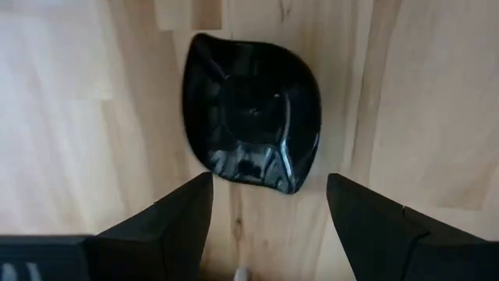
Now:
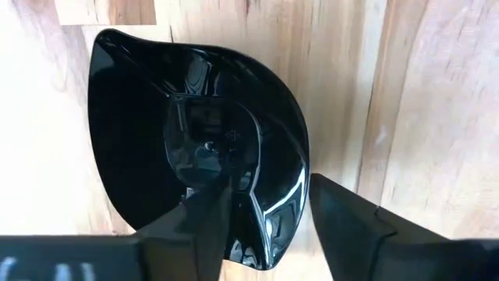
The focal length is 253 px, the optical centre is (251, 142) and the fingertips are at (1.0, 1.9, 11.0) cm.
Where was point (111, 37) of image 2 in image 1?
[199, 38]
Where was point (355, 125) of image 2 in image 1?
[353, 91]
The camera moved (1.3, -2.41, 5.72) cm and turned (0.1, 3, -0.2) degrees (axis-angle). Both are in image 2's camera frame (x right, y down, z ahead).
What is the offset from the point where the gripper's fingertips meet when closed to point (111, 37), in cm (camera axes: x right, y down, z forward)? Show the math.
Match in image 1: (199, 38)
Lens distortion: small
Without the rotation = (199, 38) rotated by (-0.1, -3, 0.2) degrees = (185, 37)
Disparity in x = 185 - 111 = 74 px
Pixels from centre = 185 - 251 = -66 px
Depth = (focal length * move right - pixels from centre * move ahead) / disparity = (253 * 1.3 - (-66) * 5.72) / 74 = (328.9 - (-377.52)) / 74 = 706.42 / 74 = 9.5 cm
Right of the camera = (x - centre x) * depth / focal length = (111 - 251) * 9.5 / 253 = -5.3 cm
Down from the camera = (y - centre y) * depth / focal length = (37 - 142) * 9.5 / 253 = -3.9 cm
From the fingertips = (right, down, depth) - fingertips = (-5.3, -3.9, 9.5) - (1.0, 1.9, 11.0) = (-6.3, -5.8, -1.5) cm
Between the fingers? no
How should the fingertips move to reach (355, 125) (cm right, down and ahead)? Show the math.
Match in image 1: (353, 91)
Lens distortion: small
Without the rotation = (353, 91) rotated by (-0.1, -3, 0.2) degrees = (338, 93)
Disparity in y = 93 - 125 = -32 px
Pixels from centre = 93 - 142 = -49 px
Depth = (focal length * move down - pixels from centre * move ahead) / disparity = (253 * (-2.41) - (-49) * 5.72) / (-32) = (-609.73 - (-280.28)) / (-32) = -329.45 / (-32) = 10.3 cm
Right of the camera = (x - centre x) * depth / focal length = (355 - 251) * 10.3 / 253 = 4.2 cm
Down from the camera = (y - centre y) * depth / focal length = (125 - 142) * 10.3 / 253 = -0.7 cm
From the fingertips = (right, down, depth) - fingertips = (4.2, -0.7, 10.3) - (1.0, 1.9, 11.0) = (3.2, -2.6, -0.7) cm
Between the fingers? no
